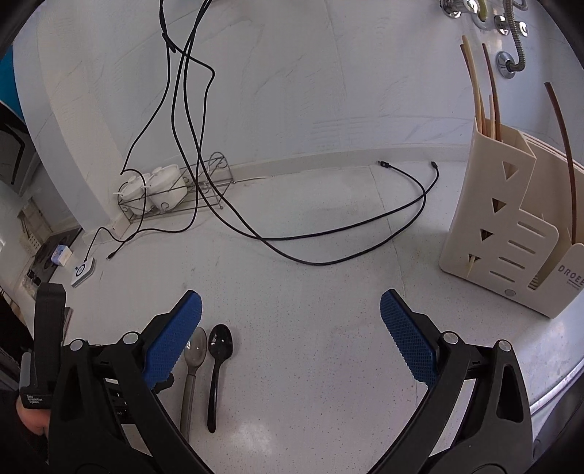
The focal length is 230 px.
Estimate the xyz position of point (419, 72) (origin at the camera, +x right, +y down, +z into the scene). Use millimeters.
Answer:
(236, -289, 282)

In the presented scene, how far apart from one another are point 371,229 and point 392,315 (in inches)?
8.67

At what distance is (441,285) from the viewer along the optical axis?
0.695ft

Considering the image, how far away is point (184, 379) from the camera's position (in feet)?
0.638

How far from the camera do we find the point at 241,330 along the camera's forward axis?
234 millimetres

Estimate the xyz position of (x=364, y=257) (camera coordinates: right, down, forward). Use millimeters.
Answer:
(93, 35, 270)

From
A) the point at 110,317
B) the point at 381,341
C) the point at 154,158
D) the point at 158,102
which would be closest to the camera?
the point at 381,341

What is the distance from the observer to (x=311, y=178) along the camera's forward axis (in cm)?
43.4

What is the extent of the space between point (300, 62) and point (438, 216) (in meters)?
0.343

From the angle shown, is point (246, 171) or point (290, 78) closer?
point (290, 78)

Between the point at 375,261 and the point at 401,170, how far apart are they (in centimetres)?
22.1

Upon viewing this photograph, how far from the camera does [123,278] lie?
345mm

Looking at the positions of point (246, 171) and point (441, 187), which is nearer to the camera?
point (441, 187)

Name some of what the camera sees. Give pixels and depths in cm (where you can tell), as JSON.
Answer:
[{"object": "cream utensil holder", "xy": [511, 233]}, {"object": "grey spoon", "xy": [193, 360], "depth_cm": 20.3}]

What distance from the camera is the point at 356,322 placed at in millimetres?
213

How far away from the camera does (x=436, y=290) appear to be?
0.690 feet

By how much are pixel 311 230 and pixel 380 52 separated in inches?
13.33

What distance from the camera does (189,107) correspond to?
38.3 centimetres
